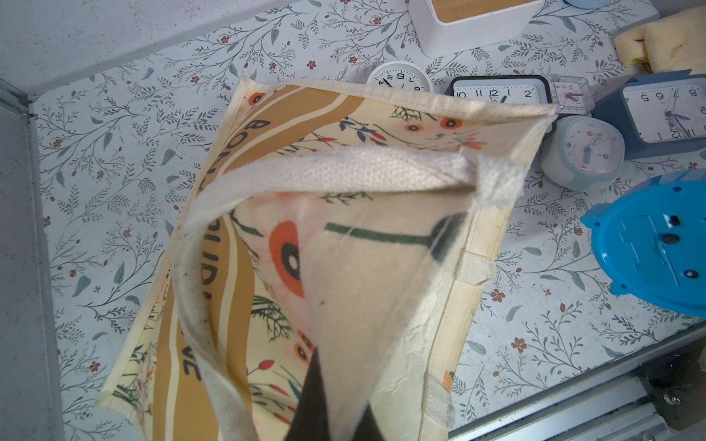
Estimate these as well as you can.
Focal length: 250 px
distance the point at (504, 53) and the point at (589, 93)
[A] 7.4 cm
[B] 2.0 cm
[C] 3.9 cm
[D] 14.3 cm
D
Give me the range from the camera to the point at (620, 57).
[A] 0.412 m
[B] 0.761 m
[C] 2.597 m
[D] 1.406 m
A
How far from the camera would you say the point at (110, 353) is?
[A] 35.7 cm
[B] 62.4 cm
A
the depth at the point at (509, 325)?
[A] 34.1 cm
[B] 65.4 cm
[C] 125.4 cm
A
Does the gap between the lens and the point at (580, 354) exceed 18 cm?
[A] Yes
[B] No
A
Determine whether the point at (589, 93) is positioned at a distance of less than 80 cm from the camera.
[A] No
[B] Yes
B
